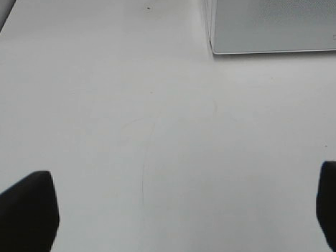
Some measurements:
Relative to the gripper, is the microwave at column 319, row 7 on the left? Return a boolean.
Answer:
false
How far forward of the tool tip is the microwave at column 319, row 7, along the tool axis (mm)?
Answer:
392 millimeters
